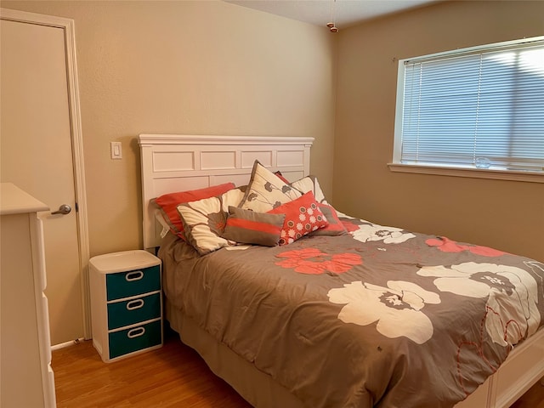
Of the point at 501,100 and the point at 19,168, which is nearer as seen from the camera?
the point at 19,168

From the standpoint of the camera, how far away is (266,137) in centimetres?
346

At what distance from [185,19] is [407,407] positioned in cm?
281

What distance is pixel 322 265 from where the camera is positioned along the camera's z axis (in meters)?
2.17

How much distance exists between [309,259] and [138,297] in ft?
3.78

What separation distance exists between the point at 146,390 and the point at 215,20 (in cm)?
261

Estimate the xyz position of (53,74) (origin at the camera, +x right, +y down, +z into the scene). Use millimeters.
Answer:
(-1339, -796, 2482)

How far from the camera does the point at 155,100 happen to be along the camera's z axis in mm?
2893

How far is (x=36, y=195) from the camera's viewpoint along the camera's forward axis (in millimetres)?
2506

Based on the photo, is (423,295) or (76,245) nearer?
(423,295)

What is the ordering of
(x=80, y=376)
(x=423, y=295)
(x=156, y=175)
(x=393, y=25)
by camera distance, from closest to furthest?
(x=423, y=295) → (x=80, y=376) → (x=156, y=175) → (x=393, y=25)

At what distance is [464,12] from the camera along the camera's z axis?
303 centimetres

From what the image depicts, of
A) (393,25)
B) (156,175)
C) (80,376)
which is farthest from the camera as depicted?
(393,25)

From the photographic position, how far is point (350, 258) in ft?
7.57

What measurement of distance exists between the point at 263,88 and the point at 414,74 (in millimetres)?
1317

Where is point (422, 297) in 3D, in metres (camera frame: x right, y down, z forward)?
(0.64, 0.40, 1.73)

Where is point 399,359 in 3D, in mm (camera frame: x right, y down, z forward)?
(435, 531, 1384)

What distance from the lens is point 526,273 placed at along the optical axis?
2.11 m

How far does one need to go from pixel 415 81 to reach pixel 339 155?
100 centimetres

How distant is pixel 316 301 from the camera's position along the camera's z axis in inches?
67.9

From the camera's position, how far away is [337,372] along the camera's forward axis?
152 cm

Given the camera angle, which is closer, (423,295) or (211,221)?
(423,295)

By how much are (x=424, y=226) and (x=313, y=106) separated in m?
1.51
